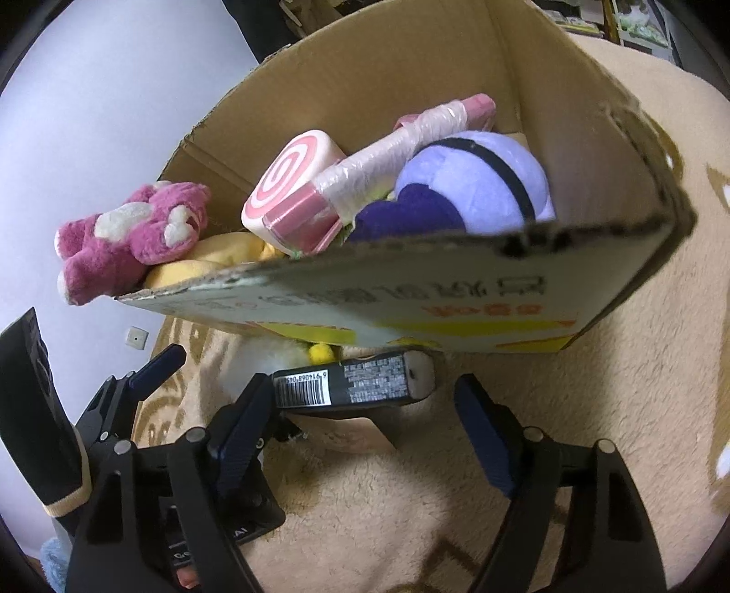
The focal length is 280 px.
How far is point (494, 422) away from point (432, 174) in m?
0.089

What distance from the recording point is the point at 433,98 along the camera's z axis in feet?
0.426

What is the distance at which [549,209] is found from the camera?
0.092 meters

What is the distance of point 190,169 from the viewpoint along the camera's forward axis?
0.594ft

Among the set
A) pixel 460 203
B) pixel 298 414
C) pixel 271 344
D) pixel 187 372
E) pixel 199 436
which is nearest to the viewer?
pixel 199 436

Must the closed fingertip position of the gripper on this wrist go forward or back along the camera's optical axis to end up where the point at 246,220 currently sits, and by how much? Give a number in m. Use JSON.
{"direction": "forward", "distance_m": 0.030}

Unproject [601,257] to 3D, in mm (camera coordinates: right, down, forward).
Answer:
(29, -5, 25)

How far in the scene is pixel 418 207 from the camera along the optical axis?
0.095 meters

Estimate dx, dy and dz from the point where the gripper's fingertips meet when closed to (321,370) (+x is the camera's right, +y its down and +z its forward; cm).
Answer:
(-1.8, -0.9, -1.9)

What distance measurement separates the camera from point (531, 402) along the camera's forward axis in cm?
10.3

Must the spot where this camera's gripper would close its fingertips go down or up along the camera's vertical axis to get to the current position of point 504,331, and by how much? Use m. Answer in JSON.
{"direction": "up", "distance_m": 0.029}

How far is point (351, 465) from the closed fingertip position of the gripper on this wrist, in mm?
53

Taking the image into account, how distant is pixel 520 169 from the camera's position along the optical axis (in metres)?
0.084

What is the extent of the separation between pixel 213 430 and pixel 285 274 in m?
0.066

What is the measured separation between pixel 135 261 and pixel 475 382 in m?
0.184

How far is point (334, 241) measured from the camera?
0.135 metres

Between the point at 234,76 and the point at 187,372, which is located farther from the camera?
the point at 234,76

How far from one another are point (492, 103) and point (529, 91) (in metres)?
0.033

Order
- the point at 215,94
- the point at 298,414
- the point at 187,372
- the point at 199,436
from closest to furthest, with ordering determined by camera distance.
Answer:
the point at 199,436
the point at 298,414
the point at 187,372
the point at 215,94

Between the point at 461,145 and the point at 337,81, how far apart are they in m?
0.094

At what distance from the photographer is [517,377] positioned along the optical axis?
11.0cm

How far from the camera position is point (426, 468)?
0.116 metres

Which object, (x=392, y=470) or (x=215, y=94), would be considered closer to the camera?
(x=392, y=470)

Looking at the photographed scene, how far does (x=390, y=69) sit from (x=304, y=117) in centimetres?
6.9

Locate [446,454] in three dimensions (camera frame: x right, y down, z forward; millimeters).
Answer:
(39, 71, 114)

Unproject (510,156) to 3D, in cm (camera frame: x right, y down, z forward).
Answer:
(5.5, -5.5, 8.5)

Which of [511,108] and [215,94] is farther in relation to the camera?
[215,94]
